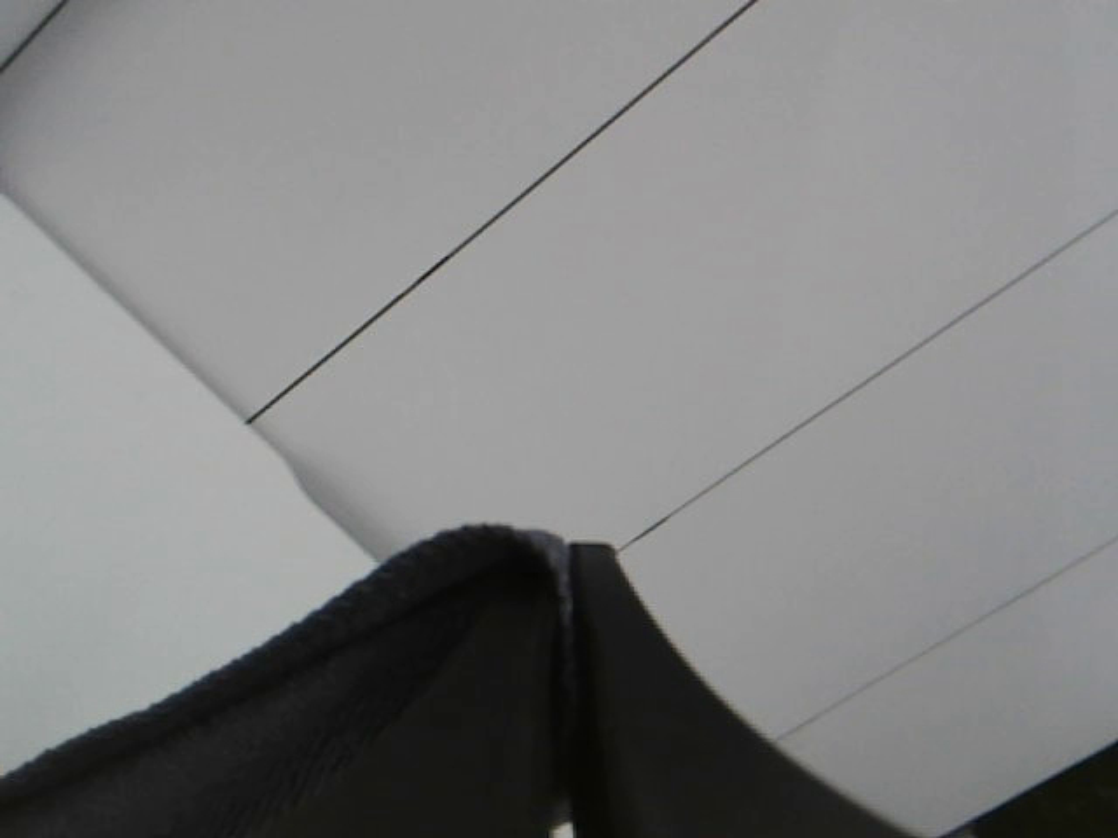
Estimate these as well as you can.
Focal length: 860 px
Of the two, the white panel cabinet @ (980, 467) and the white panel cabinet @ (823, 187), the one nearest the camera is the white panel cabinet @ (823, 187).
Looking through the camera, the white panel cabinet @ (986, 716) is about 117.5 centimeters away.
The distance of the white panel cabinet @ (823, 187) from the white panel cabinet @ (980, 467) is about 40.1 centimeters.
